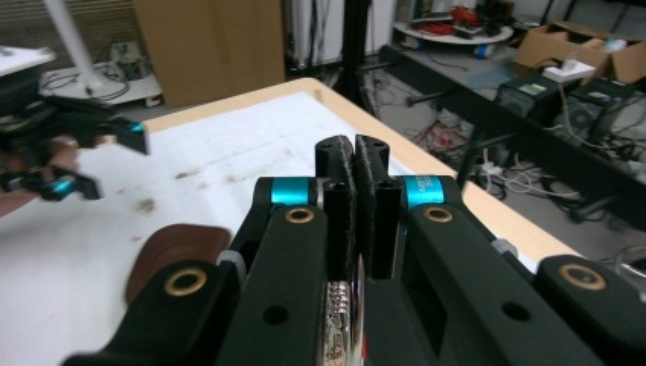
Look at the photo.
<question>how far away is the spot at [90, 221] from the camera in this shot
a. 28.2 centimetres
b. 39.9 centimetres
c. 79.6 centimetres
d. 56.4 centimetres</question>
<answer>b</answer>
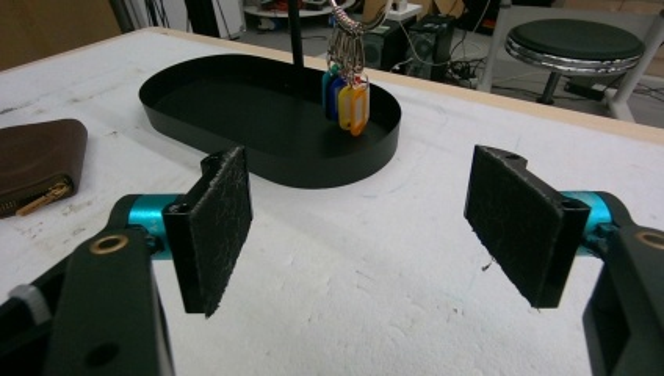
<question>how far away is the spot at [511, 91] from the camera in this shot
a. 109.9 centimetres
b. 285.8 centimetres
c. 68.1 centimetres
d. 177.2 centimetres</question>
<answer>d</answer>
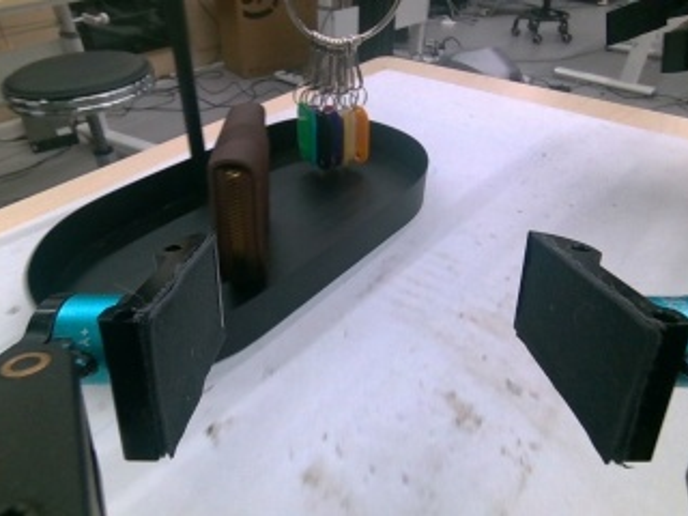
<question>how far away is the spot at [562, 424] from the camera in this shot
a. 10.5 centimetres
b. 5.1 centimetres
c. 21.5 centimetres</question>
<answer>c</answer>
